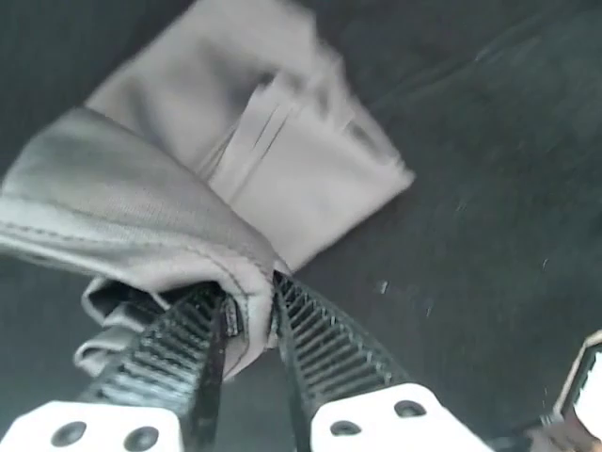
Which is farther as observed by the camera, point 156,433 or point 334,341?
point 334,341

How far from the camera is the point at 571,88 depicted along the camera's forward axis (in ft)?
0.742

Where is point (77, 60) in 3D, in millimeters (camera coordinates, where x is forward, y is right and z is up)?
(256, -134, 98)

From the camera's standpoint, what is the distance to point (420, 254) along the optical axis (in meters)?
0.245

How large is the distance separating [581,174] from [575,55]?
0.063m

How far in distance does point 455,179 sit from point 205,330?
0.565 ft

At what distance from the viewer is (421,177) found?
9.46 inches

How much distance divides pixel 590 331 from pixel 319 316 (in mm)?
195

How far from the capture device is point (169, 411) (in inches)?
3.54

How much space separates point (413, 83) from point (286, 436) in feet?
0.736

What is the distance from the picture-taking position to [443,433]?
8.4cm

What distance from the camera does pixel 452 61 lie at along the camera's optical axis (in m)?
0.232

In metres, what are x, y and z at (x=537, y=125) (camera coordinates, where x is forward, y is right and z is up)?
(0.230, 0.128, 0.053)

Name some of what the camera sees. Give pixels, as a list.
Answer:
- crumpled grey cotton shirt [283,160]

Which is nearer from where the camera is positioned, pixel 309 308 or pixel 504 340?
pixel 309 308

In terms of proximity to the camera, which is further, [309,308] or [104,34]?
[104,34]

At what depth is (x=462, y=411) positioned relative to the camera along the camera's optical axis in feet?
0.825

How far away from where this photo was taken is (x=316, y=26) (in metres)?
0.237
